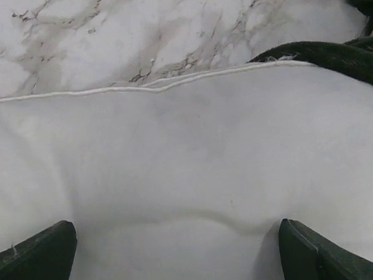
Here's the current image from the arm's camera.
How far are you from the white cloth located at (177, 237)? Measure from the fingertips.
about 0.5 centimetres
